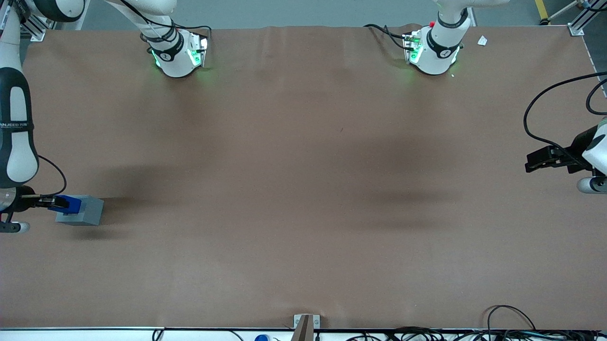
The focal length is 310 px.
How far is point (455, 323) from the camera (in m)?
0.951
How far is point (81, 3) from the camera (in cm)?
71.1
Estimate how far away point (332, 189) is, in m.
1.115
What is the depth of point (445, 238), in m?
1.043
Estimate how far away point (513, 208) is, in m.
1.077
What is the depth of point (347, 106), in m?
1.236
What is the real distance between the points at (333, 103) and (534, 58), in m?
0.867
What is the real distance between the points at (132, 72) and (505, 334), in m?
1.645
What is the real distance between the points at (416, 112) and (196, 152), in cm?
85.6
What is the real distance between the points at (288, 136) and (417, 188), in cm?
50.8
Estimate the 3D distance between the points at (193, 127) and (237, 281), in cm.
60.3
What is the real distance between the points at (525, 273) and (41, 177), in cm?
171.0
